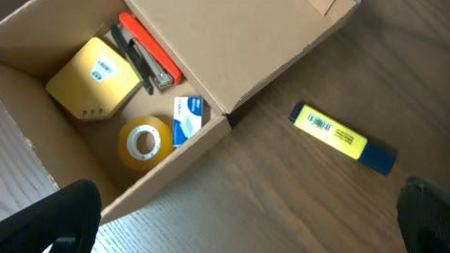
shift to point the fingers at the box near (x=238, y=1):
left by 0.7 centimetres, up by 2.8 centimetres
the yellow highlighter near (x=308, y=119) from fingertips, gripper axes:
right by 6.6 centimetres, down by 9.3 centimetres, forward by 21.4 centimetres
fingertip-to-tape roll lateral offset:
left by 10.5 centimetres
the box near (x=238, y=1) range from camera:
27.9 centimetres
